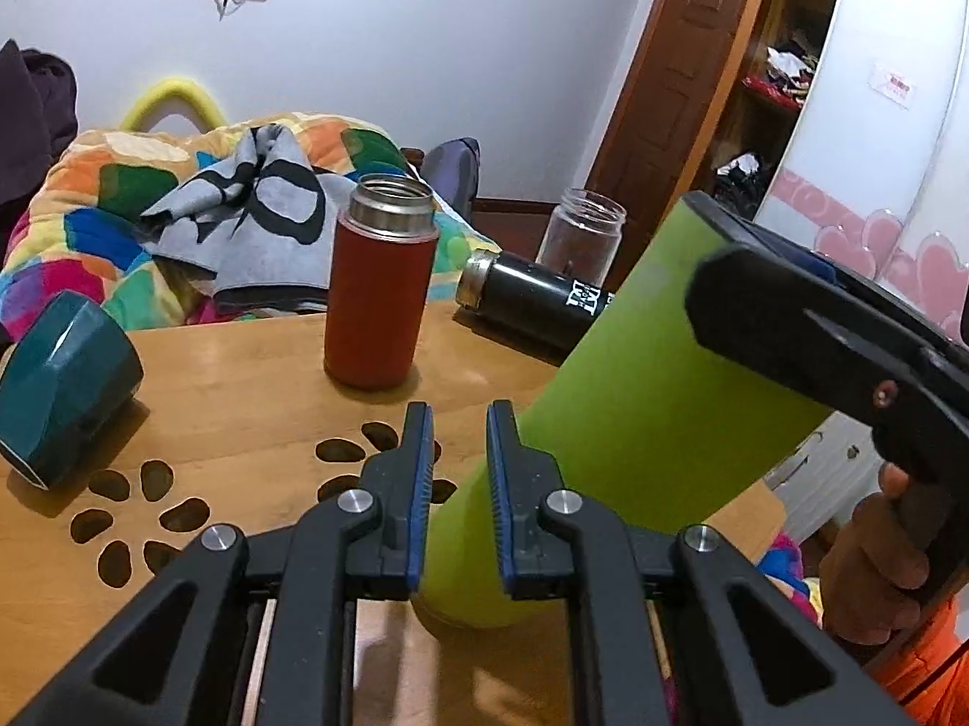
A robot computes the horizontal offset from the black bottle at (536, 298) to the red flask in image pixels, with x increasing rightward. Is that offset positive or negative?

negative

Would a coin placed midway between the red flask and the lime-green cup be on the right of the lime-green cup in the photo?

no

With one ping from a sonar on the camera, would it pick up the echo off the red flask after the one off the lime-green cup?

yes

